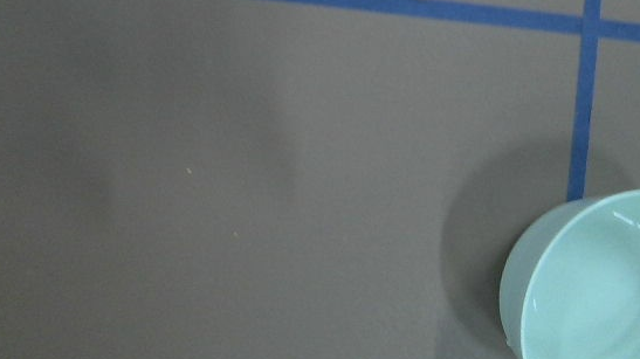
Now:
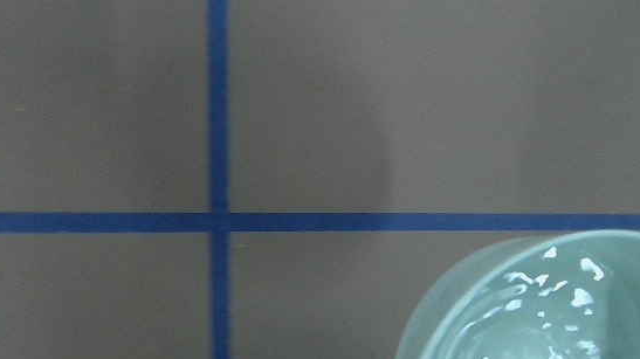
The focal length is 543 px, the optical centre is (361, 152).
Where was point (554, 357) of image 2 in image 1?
out of view
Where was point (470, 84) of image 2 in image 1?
out of view
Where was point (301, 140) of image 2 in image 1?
out of view
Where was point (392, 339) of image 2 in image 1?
out of view
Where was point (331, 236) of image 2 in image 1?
out of view
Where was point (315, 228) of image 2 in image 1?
out of view
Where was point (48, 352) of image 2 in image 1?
out of view
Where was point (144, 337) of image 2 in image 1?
out of view
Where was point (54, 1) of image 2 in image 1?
out of view
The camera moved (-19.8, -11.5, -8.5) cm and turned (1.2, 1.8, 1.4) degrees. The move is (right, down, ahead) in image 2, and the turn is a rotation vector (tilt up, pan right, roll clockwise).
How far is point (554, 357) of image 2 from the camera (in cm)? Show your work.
Same point in image 1: out of view, so can't triangulate
Estimated depth ≈ 21.7 cm
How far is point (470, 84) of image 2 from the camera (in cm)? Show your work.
Same point in image 1: out of view, so can't triangulate
Estimated depth ≈ 31.0 cm
